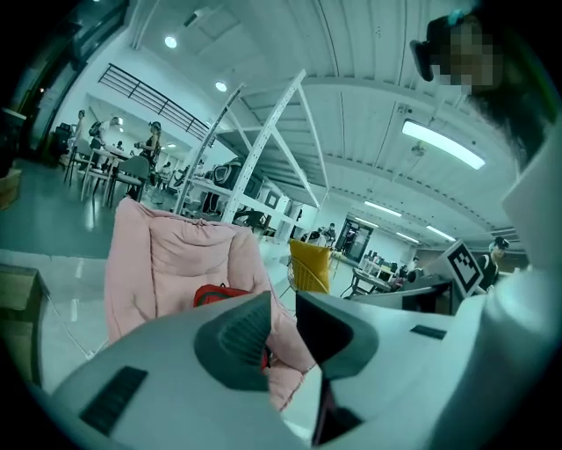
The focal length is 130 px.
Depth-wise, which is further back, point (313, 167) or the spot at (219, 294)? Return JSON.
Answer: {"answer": "point (313, 167)"}
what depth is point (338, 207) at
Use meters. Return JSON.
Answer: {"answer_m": 4.08}
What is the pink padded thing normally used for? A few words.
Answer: Sitting on
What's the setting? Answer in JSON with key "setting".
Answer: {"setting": "large indoor workspace with a high ceiling"}
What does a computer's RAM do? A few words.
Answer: Temporarily stores data in use
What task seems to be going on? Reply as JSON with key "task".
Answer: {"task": "moving an open gripper near a pink padded chair"}
